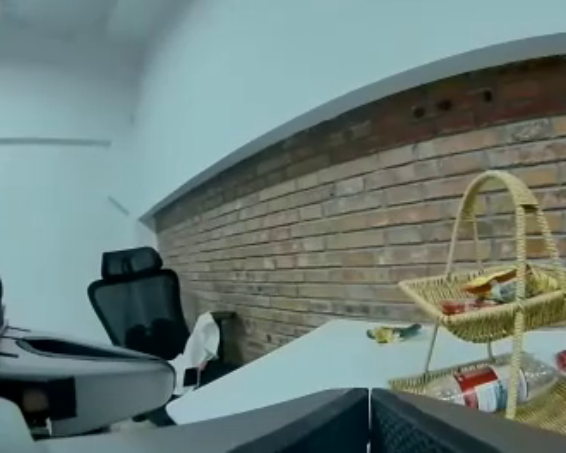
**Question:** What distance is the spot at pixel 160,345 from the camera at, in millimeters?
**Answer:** 1330 mm

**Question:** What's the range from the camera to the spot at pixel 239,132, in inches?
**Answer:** 41.1 in

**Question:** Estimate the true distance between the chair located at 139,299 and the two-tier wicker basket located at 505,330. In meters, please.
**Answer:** 1.582 m

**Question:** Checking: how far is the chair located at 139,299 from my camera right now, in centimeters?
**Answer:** 137.8 cm

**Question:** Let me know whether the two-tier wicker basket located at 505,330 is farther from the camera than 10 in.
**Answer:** nope

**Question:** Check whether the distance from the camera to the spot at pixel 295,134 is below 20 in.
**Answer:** nope

